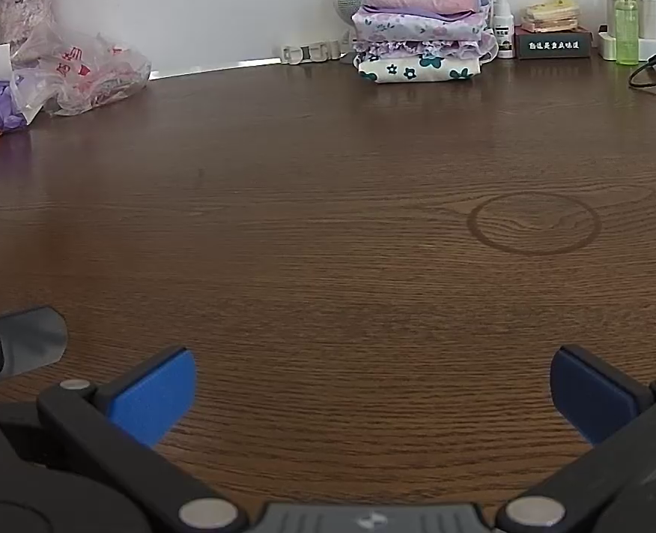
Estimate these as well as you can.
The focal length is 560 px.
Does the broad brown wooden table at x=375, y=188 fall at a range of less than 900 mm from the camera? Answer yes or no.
yes
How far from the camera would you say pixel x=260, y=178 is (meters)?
0.427 m
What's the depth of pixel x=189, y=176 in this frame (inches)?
18.1 in
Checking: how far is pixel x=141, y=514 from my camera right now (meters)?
0.056 m
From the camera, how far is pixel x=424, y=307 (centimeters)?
25.6 cm
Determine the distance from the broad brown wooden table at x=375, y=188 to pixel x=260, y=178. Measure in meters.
0.098 m
